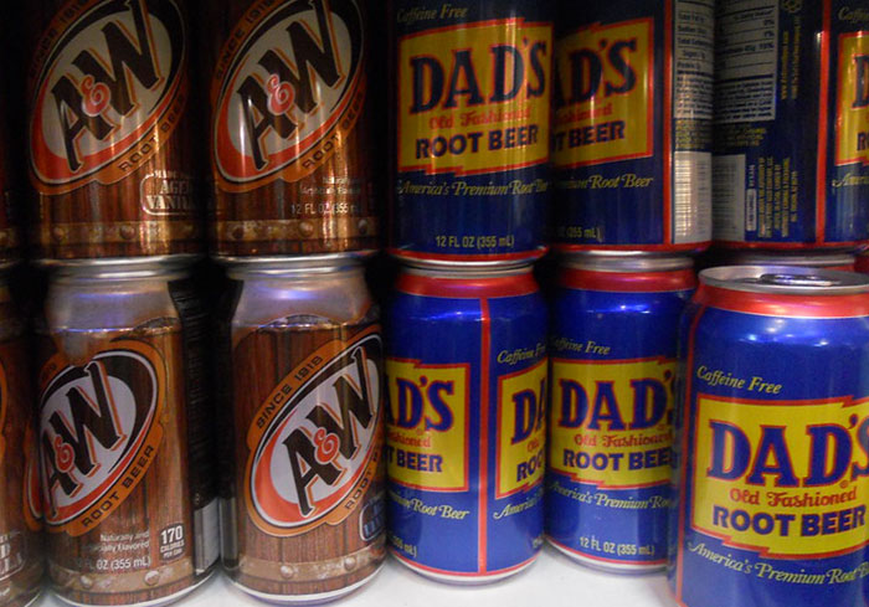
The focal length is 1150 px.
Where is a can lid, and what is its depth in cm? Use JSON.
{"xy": [289, 265], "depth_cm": 40.9}
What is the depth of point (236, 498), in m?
0.424
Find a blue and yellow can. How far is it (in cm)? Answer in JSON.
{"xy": [466, 421], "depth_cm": 43.0}
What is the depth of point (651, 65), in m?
0.427
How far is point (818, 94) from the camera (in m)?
0.435
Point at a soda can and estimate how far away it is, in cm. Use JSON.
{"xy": [303, 430], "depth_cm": 41.4}
